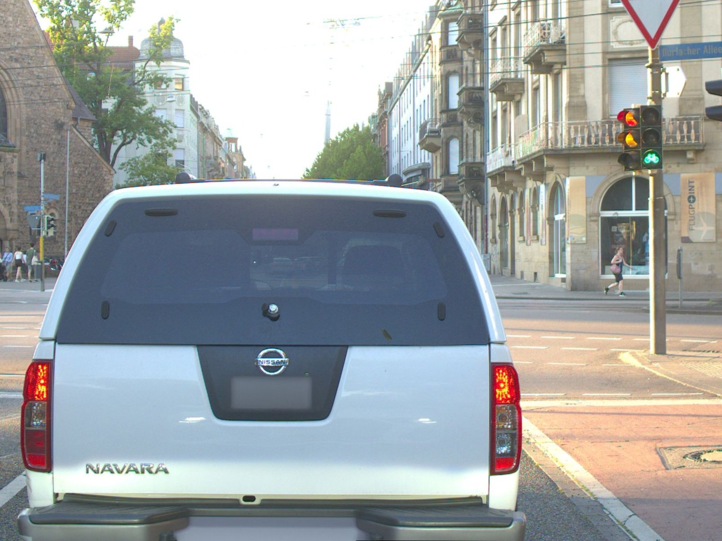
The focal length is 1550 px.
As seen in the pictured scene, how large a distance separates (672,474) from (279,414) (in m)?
5.54

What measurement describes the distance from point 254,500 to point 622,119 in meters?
46.5

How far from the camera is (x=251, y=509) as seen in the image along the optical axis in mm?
5333

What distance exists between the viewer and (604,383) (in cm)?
1643

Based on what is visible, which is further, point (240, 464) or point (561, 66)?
point (561, 66)

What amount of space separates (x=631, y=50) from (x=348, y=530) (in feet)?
154

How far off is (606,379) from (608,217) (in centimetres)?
3453

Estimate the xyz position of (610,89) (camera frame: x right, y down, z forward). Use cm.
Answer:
(823, -594, 5099)

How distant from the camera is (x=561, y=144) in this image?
56.1m

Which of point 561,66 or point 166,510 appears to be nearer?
point 166,510

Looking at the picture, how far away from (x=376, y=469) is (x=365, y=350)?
1.33 ft

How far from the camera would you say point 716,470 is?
401 inches

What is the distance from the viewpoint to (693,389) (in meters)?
15.5

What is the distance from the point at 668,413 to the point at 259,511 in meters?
8.51

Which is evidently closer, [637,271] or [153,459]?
[153,459]

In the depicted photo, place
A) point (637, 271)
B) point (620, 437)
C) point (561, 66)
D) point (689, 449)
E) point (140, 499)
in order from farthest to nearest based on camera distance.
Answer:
point (561, 66), point (637, 271), point (620, 437), point (689, 449), point (140, 499)

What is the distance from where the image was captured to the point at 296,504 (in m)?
5.30

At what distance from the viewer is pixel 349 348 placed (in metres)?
5.31

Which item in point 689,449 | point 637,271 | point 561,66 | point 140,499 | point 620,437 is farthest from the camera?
point 561,66

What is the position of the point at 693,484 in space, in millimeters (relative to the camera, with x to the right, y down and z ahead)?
(2100, 1346, 9784)

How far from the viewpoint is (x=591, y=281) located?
51.3m

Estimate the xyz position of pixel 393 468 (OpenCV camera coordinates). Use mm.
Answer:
(111, 665, 5236)

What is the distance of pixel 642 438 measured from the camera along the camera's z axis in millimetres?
11937
